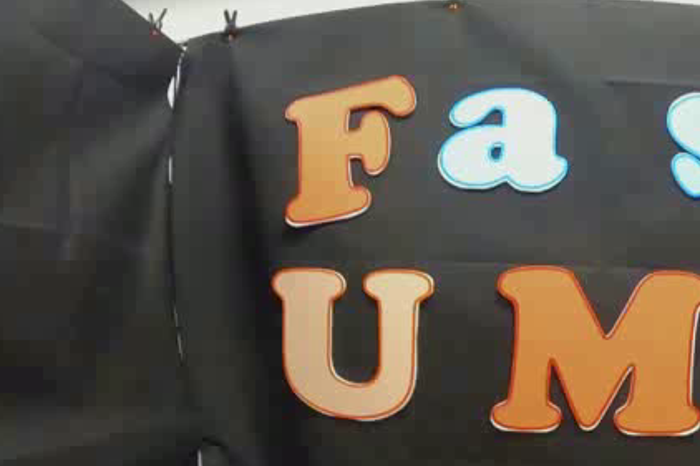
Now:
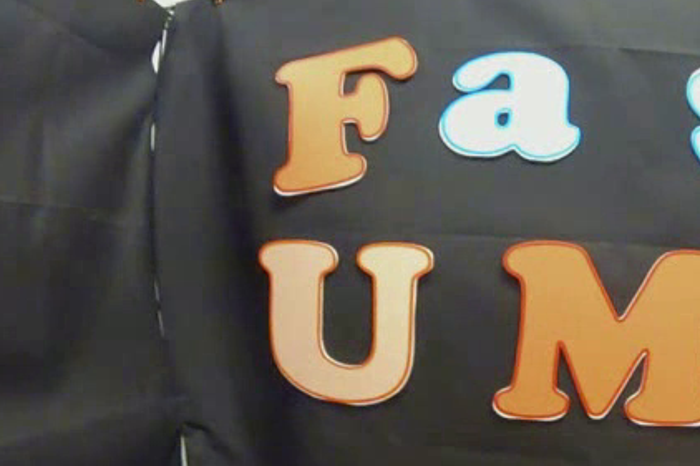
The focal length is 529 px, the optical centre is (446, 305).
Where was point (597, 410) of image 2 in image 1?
[588, 422]
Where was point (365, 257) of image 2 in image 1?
[371, 283]
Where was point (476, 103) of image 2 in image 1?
[471, 138]
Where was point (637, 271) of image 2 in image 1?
[622, 291]
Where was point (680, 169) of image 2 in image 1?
[661, 195]
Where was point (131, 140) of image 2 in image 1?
[151, 171]
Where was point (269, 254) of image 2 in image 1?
[281, 281]
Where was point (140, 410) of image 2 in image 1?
[160, 425]
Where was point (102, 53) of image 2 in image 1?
[121, 87]
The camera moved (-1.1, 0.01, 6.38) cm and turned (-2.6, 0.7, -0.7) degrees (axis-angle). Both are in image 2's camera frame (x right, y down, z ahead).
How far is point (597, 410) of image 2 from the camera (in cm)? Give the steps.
In image 1: (588, 422)
Lens distortion: too large to triangulate
Depth by eye ≈ 73.8 cm
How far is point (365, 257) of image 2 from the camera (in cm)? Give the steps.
In image 1: (371, 283)
Lens distortion: small
Without the rotation = (371, 283) rotated by (2.6, -0.7, 0.7) degrees = (365, 258)
Disparity in y = 258 - 257 = 1 px, too small to triangulate
Depth by eye ≈ 78.7 cm
